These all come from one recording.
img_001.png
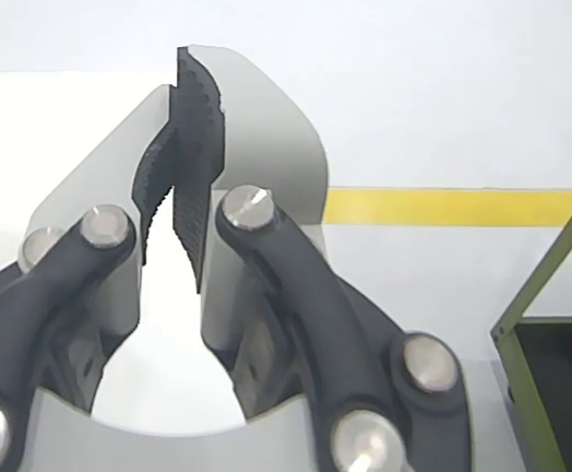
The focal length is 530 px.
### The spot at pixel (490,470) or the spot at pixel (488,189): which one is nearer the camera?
spot at pixel (490,470)

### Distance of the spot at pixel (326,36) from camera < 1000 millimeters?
no

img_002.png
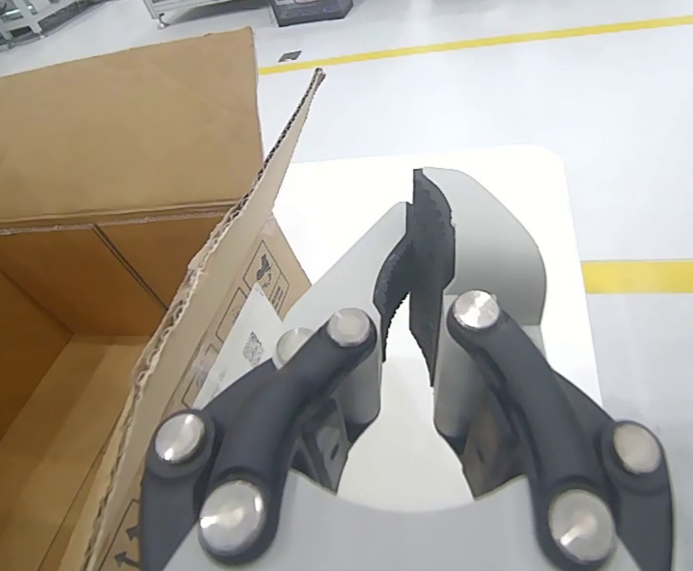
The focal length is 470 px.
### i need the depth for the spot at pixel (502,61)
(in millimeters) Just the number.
1857

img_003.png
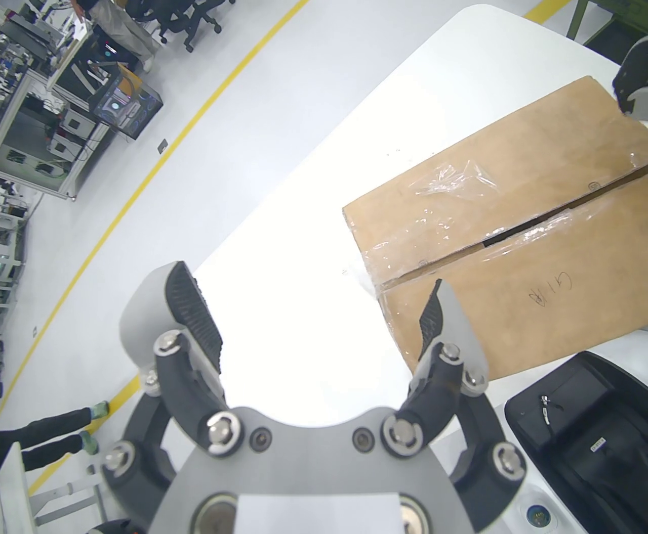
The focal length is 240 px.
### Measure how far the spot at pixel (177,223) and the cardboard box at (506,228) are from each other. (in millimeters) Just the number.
1930

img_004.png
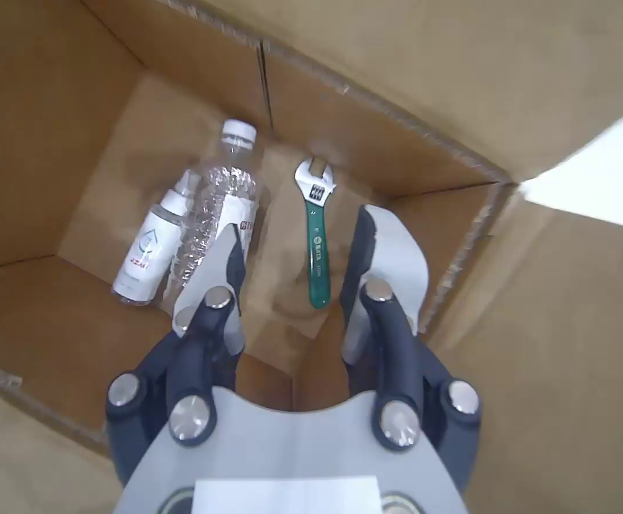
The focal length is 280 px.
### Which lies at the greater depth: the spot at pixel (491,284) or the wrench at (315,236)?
wrench at (315,236)

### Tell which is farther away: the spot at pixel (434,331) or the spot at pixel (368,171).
spot at pixel (368,171)

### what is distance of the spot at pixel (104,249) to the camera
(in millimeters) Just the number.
271

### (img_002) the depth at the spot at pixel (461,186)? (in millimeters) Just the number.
110

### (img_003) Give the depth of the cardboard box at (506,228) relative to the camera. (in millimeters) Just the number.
230

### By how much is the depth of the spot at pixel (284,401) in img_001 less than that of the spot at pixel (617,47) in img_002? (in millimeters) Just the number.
1586

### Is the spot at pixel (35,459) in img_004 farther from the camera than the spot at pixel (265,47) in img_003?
no

